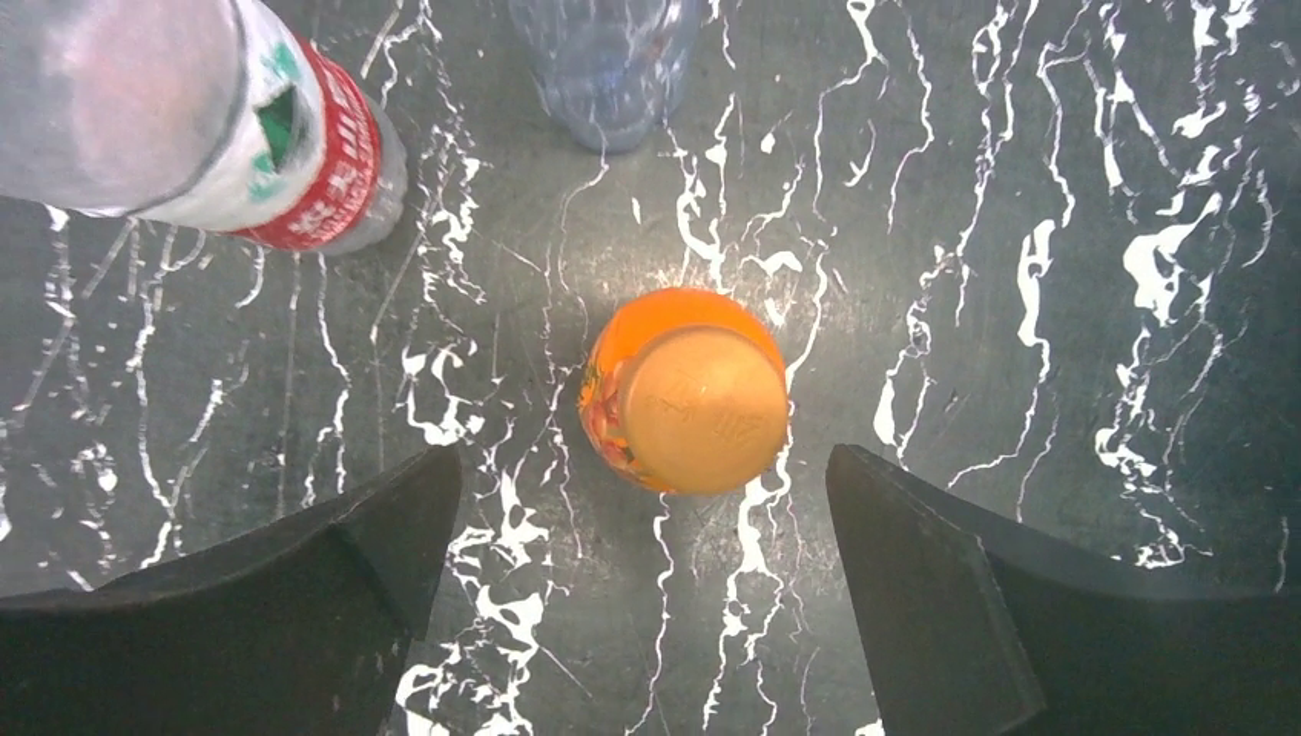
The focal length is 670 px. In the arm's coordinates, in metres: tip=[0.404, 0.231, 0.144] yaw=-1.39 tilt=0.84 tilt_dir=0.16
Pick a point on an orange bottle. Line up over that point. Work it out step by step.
Orange bottle: pixel (685, 379)
Going straight down, the gripper lands at: (642, 457)
Offset right in the image ≈ 0.009 m
Offset up in the image ≈ 0.018 m
Image right, in the arm's axes = (cos(yaw), sin(yaw)) = (cos(-1.39), sin(-1.39)) = (0.180, -0.984)
Image up, in the arm's axes = (-sin(yaw), cos(yaw)) = (0.984, 0.180)
Move = offset right · image right + offset up · image up = 0.009 · (0.180, -0.984) + 0.018 · (0.984, 0.180) = (0.019, -0.006) m
Goal = tip + move = (0.404, 0.231) + (0.019, -0.006) = (0.423, 0.225) m
Distance to move = √(0.019² + (-0.006)²) = 0.01992 m
Lined up before the move (within 0.02 m)? 0.01992 < 0.02, so yes
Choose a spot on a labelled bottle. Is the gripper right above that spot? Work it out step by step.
Labelled bottle: pixel (183, 118)
Going straight down, the gripper lands at: (642, 457)
Offset right in the image ≈ -0.088 m
Offset up in the image ≈ 0.070 m
Image right, in the arm's axes = (cos(yaw), sin(yaw)) = (cos(-1.39), sin(-1.39)) = (0.180, -0.984)
Image up, in the arm's axes = (-sin(yaw), cos(yaw)) = (0.984, 0.180)
Move = offset right · image right + offset up · image up = -0.088 · (0.180, -0.984) + 0.070 · (0.984, 0.180) = (0.053, 0.099) m
Goal = tip + move = (0.404, 0.231) + (0.053, 0.099) = (0.457, 0.330) m
Distance to move = √(0.053² + 0.099²) = 0.112 m
Lined up (within 0.02 m)? 0.112 ≥ 0.02, so no
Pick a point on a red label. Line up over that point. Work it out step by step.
Red label: pixel (327, 210)
Going straight down, the gripper lands at: (642, 457)
Offset right in the image ≈ -0.091 m
Offset up in the image ≈ 0.065 m
Image right, in the arm's axes = (cos(yaw), sin(yaw)) = (cos(-1.39), sin(-1.39)) = (0.180, -0.984)
Image up, in the arm's axes = (-sin(yaw), cos(yaw)) = (0.984, 0.180)
Move = offset right · image right + offset up · image up = -0.091 · (0.180, -0.984) + 0.065 · (0.984, 0.180) = (0.048, 0.101) m
Goal = tip + move = (0.404, 0.231) + (0.048, 0.101) = (0.452, 0.332) m
Distance to move = √(0.048² + 0.101²) = 0.112 m
Lined up before the move (within 0.02 m)? 0.112 ≥ 0.02, so no
